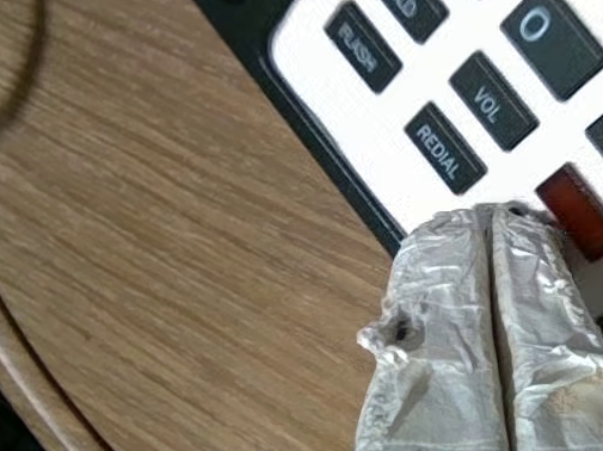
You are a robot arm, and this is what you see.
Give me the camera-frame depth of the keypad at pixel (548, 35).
4 inches.

